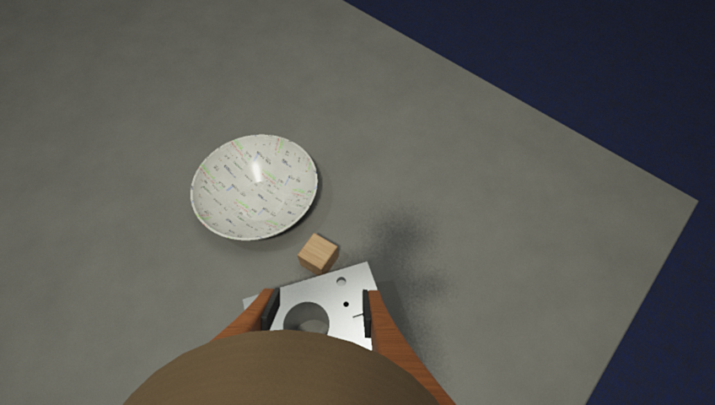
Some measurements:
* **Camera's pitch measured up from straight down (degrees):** 31
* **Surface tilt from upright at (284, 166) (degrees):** 53
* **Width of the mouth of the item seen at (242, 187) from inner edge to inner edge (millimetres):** 152
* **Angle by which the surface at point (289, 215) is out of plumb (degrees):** 53
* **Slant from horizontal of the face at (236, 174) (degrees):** 35
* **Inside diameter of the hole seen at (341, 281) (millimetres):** 10
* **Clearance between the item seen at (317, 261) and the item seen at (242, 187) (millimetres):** 24
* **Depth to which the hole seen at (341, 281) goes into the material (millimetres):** 9
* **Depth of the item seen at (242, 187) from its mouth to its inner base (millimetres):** 42
